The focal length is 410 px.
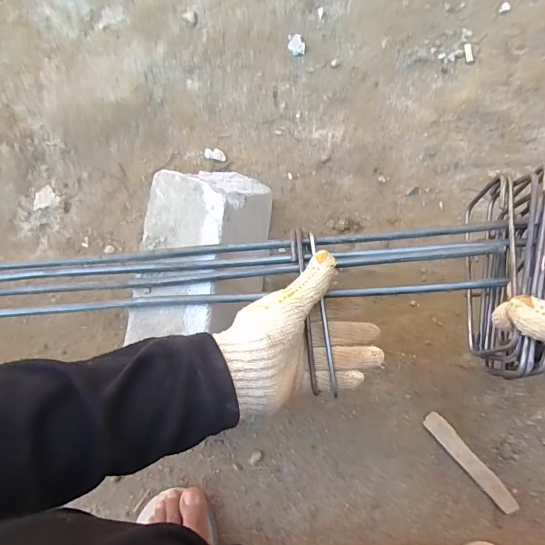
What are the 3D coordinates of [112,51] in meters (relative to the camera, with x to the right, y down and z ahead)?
(-0.244, -0.338, 0.718)

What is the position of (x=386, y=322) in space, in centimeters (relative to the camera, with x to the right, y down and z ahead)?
(15.9, 7.2, 54.2)

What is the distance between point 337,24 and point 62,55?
43.6cm

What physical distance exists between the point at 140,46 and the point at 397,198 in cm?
47.6

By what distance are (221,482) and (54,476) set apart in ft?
1.035

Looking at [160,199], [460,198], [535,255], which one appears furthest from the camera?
[460,198]

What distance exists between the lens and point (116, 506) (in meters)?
0.503

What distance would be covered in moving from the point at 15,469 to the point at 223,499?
0.335 meters

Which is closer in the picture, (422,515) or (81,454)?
(81,454)

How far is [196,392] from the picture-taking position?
0.260 m

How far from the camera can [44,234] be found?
643 millimetres

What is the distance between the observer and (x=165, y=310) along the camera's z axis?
0.367 metres

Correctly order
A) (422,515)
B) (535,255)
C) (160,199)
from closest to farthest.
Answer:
(535,255)
(160,199)
(422,515)

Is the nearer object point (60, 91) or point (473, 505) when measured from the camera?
point (473, 505)

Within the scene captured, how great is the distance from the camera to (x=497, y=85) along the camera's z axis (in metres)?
0.632

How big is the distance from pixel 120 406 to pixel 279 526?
13.08 inches

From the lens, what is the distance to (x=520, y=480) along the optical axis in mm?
447

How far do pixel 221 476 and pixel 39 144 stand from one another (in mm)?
559

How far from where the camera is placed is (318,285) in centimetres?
31.7

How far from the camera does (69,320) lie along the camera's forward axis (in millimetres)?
592

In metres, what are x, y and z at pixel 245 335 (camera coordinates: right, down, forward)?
(-0.018, 0.047, 0.286)

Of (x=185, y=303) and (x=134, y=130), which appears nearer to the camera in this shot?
(x=185, y=303)

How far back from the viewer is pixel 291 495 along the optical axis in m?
0.472
